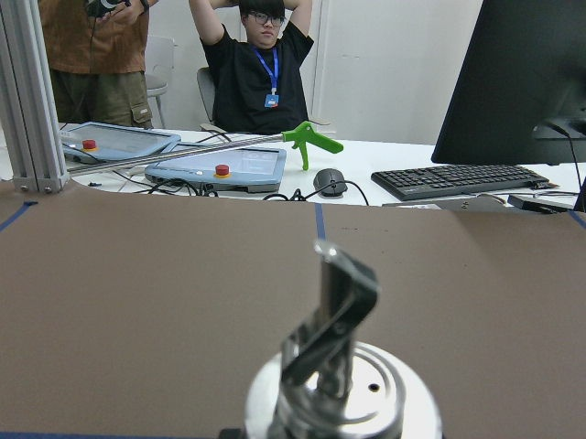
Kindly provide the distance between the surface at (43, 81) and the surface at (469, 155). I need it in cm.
That's roughly 66.5 cm.
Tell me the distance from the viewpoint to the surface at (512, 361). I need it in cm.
About 38.0 cm from the camera.
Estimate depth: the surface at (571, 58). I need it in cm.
68.8 cm, roughly.
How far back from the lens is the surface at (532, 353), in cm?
Roughly 39.2 cm from the viewpoint.
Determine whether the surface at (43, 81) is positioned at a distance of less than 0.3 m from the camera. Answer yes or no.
no
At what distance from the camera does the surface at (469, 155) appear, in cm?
Estimated at 74.4 cm.
